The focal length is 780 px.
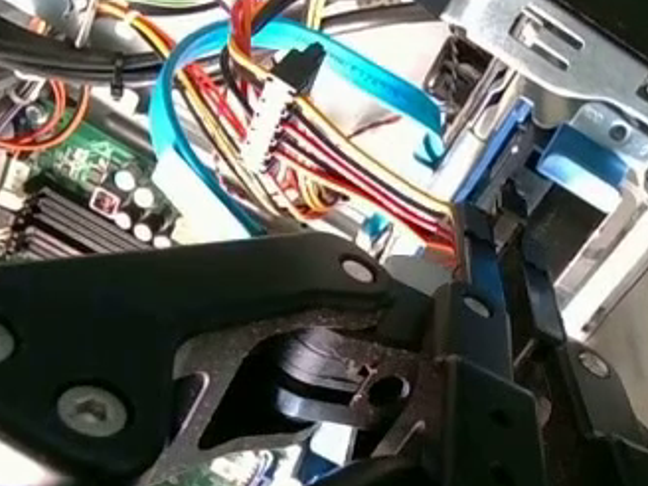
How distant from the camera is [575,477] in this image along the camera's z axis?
0.099 meters

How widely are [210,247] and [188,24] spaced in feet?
0.725

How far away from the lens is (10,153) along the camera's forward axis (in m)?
0.332

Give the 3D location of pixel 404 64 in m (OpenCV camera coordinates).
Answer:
(0.031, -0.067, 0.301)

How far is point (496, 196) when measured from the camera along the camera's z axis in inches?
6.26

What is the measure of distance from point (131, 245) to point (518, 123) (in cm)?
22.1

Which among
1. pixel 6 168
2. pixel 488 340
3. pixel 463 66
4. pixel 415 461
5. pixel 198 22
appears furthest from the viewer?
pixel 6 168

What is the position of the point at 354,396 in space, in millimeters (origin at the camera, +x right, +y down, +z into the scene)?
(5, 22, 114)

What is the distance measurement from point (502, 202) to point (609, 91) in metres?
0.036

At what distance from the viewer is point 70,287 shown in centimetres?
8.8

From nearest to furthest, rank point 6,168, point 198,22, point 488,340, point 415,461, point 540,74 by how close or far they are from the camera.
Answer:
point 415,461
point 488,340
point 540,74
point 198,22
point 6,168

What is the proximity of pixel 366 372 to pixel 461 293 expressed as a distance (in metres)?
0.020

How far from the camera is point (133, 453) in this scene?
0.072 meters

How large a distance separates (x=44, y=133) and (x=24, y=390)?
0.858 ft

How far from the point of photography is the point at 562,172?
14.4 cm

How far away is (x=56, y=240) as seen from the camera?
35.0 cm

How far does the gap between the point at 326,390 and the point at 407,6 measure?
5.93 inches

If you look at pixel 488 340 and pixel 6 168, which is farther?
pixel 6 168

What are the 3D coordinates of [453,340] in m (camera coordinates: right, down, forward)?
(0.018, 0.014, 0.106)

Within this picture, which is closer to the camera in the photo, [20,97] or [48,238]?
[20,97]

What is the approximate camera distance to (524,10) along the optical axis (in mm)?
128

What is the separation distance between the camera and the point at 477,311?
0.117 metres
